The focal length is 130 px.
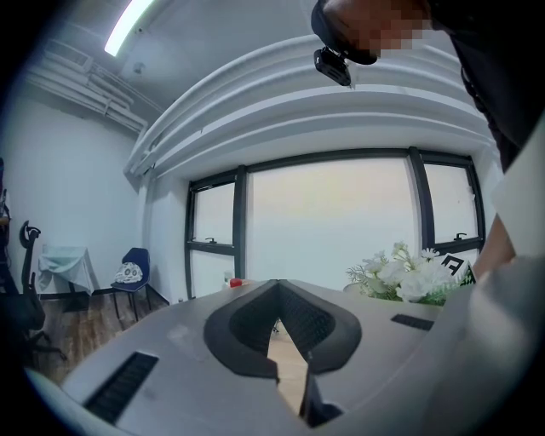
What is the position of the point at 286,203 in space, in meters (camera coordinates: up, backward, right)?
(0.128, -1.143, 0.109)

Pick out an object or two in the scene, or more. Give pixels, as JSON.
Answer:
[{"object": "flowers", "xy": [408, 273]}]

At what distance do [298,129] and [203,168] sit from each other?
105.3 centimetres

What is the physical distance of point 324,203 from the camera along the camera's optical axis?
1.027 m

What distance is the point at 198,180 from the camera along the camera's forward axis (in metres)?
1.532

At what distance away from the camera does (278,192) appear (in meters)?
1.179

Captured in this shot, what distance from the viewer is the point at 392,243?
31.41 inches

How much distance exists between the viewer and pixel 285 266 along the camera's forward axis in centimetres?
109.1

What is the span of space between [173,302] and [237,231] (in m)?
1.352

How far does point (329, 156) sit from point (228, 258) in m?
1.390

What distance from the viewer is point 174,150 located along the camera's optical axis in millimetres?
1185

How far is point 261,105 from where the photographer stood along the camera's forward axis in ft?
2.555

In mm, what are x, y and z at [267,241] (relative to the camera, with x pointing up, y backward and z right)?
(-223, -1174, -60)

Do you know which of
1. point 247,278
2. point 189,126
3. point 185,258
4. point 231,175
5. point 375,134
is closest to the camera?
point 375,134

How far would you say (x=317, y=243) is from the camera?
101.7cm

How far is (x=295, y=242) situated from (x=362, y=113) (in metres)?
1.143

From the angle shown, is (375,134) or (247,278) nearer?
(375,134)

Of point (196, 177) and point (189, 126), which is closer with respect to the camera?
point (189, 126)
